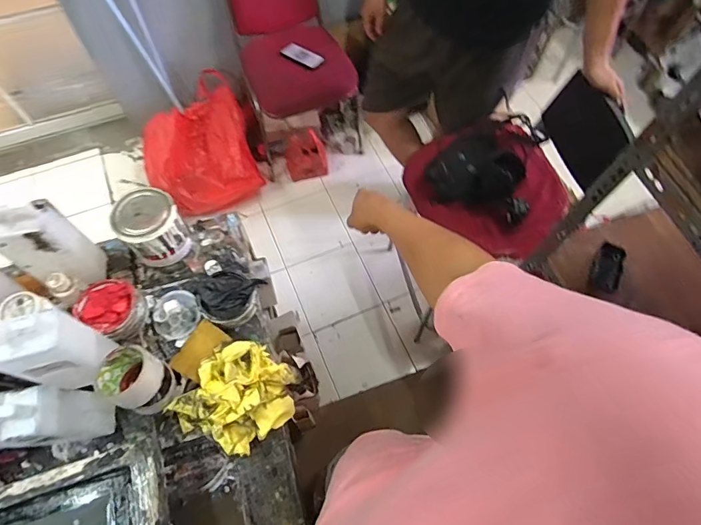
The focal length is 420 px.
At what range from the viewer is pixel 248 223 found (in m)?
1.787

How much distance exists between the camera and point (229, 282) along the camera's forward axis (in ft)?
2.560

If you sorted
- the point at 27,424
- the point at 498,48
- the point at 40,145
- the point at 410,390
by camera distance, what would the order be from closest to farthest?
the point at 27,424 < the point at 498,48 < the point at 410,390 < the point at 40,145

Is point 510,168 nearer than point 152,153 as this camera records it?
Yes

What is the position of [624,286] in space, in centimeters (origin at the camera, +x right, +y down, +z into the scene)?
(56.6, 4.9, 86.9)

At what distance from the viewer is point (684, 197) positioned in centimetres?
58.8

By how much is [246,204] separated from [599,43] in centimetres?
137.0

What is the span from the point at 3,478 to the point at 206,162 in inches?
52.98

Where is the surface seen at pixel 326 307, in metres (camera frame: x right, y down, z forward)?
(-0.095, 0.181, 1.698)

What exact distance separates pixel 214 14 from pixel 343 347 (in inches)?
56.40

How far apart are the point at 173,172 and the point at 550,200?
55.66 inches

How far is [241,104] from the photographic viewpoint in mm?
1946

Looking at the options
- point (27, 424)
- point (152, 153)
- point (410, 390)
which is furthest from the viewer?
point (152, 153)

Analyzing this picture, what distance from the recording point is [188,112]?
184.5 centimetres

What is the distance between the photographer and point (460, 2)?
103.8 centimetres

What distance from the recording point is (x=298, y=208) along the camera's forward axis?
1.871 metres

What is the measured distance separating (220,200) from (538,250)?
1.314 meters

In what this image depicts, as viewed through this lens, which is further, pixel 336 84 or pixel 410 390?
pixel 336 84

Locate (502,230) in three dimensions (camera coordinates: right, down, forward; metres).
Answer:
(0.402, -0.086, 1.116)

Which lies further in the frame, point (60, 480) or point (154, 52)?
point (154, 52)

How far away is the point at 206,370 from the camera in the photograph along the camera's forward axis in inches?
27.66

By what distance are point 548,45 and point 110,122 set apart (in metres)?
2.286

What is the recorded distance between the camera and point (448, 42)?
1116mm
